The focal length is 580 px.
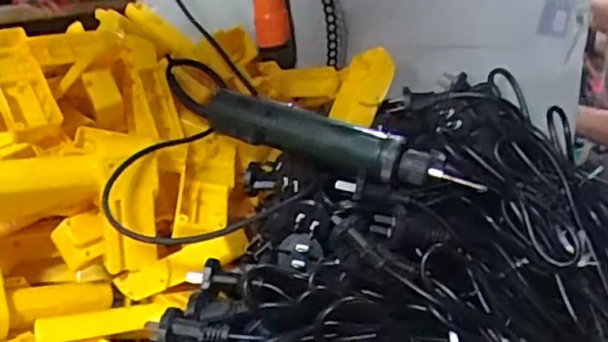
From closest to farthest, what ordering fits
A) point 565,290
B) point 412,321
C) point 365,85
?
point 412,321 < point 565,290 < point 365,85

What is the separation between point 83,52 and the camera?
2.131 feet

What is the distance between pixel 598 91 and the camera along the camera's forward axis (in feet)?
4.774

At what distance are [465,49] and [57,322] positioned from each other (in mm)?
639

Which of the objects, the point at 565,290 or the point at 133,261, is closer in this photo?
the point at 565,290

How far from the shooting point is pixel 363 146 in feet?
1.731

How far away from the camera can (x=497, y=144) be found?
559mm

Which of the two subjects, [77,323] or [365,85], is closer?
[77,323]

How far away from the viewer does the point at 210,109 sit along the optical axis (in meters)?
0.588

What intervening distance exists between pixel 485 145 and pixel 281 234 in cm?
21.5

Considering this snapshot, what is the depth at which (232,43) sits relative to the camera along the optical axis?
2.642ft

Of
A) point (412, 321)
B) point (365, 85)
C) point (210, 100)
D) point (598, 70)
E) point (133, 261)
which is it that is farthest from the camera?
point (598, 70)

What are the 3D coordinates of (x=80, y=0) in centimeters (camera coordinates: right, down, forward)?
(-31.0, -23.7, 79.7)

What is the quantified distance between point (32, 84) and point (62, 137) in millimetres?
78

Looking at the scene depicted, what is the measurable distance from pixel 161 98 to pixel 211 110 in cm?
7.1

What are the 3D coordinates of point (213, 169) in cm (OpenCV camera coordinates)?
(-9.4, -0.2, 59.7)

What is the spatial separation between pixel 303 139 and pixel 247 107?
2.59 inches

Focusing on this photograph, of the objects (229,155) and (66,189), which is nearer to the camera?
(66,189)

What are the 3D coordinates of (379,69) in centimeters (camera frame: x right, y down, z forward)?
(8.6, -11.4, 65.8)

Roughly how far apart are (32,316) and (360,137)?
0.333 metres

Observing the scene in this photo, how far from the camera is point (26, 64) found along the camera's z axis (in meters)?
0.643

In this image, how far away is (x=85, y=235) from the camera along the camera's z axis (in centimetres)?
53.2

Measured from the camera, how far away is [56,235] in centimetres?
53.6
